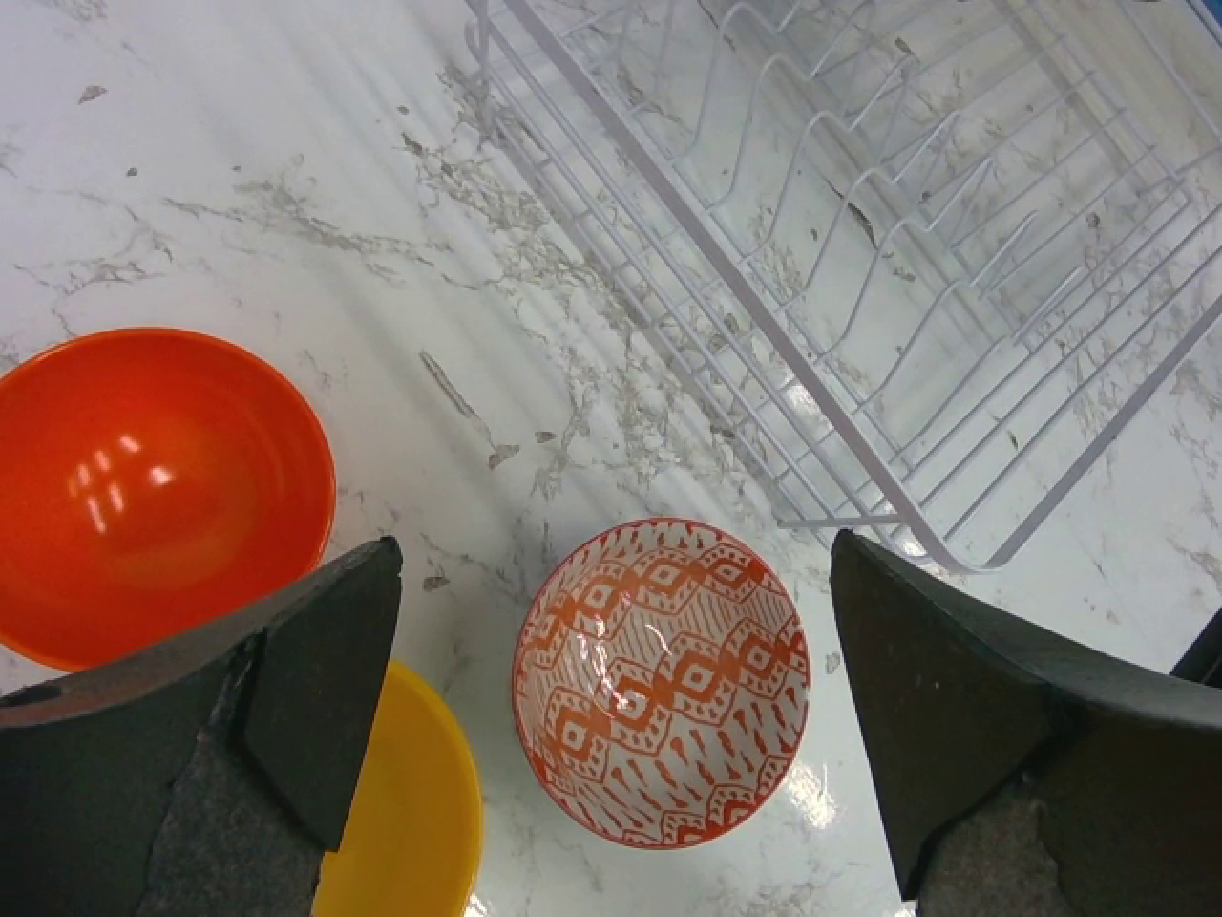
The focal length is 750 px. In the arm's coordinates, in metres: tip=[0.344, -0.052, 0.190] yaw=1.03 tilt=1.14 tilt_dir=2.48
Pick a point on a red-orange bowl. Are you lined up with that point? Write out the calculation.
Red-orange bowl: at (155, 488)
Going straight down, the gripper lands at: (530, 595)
Offset right in the image ≈ -0.132 m
Offset up in the image ≈ 0.037 m
Image right, in the arm's axes = (cos(yaw), sin(yaw)) = (cos(1.03), sin(1.03)) = (0.515, 0.857)
Image up, in the arm's axes = (-sin(yaw), cos(yaw)) = (-0.857, 0.515)
Move = offset right × image right + offset up × image up = -0.132 × (0.515, 0.857) + 0.037 × (-0.857, 0.515) = (-0.100, -0.094) m
Target = tip + move = (0.344, -0.052) + (-0.100, -0.094) = (0.244, -0.146) m
Distance to move = √((-0.100)² + (-0.094)²) = 0.137 m
Lined up (within 0.02 m)? 0.137 ≥ 0.02, so no
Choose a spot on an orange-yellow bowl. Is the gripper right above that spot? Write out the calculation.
Orange-yellow bowl: at (411, 824)
Going straight down, the gripper lands at: (530, 595)
Offset right in the image ≈ -0.036 m
Offset up in the image ≈ -0.075 m
Image right, in the arm's axes = (cos(yaw), sin(yaw)) = (cos(1.03), sin(1.03)) = (0.515, 0.857)
Image up, in the arm's axes = (-sin(yaw), cos(yaw)) = (-0.857, 0.515)
Move = offset right × image right + offset up × image up = -0.036 × (0.515, 0.857) + (-0.075) × (-0.857, 0.515) = (0.046, -0.069) m
Target = tip + move = (0.344, -0.052) + (0.046, -0.069) = (0.390, -0.121) m
Distance to move = √(0.046² + (-0.069)²) = 0.083 m
Lined up (within 0.02 m)? 0.083 ≥ 0.02, so no
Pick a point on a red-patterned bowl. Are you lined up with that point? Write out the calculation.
Red-patterned bowl: at (663, 677)
Going straight down, the gripper lands at: (530, 595)
Offset right in the image ≈ 0.065 m
Offset up in the image ≈ -0.031 m
Image right, in the arm's axes = (cos(yaw), sin(yaw)) = (cos(1.03), sin(1.03)) = (0.515, 0.857)
Image up, in the arm's axes = (-sin(yaw), cos(yaw)) = (-0.857, 0.515)
Move = offset right × image right + offset up × image up = 0.065 × (0.515, 0.857) + (-0.031) × (-0.857, 0.515) = (0.060, 0.040) m
Target = tip + move = (0.344, -0.052) + (0.060, 0.040) = (0.404, -0.012) m
Distance to move = √(0.060² + 0.040²) = 0.072 m
Lined up (within 0.02 m)? 0.072 ≥ 0.02, so no
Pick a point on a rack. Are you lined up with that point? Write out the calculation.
Rack: at (917, 287)
Going straight down, the gripper lands at: (530, 595)
Offset right in the image ≈ 0.222 m
Offset up in the image ≈ 0.176 m
Image right, in the arm's axes = (cos(yaw), sin(yaw)) = (cos(1.03), sin(1.03)) = (0.515, 0.857)
Image up, in the arm's axes = (-sin(yaw), cos(yaw)) = (-0.857, 0.515)
Move = offset right × image right + offset up × image up = 0.222 × (0.515, 0.857) + 0.176 × (-0.857, 0.515) = (-0.037, 0.281) m
Target = tip + move = (0.344, -0.052) + (-0.037, 0.281) = (0.307, 0.229) m
Distance to move = √((-0.037)² + 0.281²) = 0.283 m
Lined up (within 0.02 m)? 0.283 ≥ 0.02, so no
